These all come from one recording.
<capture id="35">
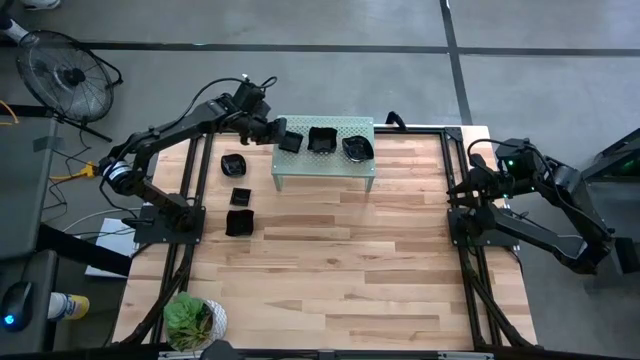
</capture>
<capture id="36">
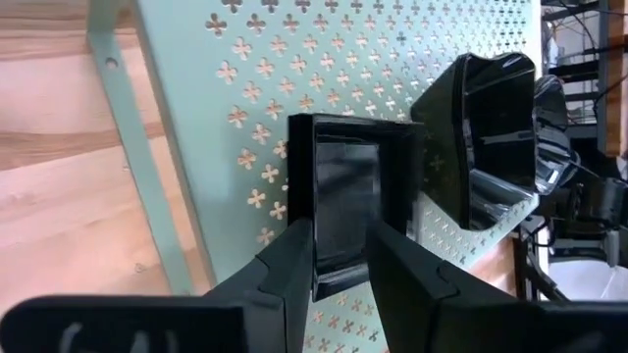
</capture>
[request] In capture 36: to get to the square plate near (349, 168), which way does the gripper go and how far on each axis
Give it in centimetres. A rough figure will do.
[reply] 0 cm to the right / 1 cm up / 3 cm forward
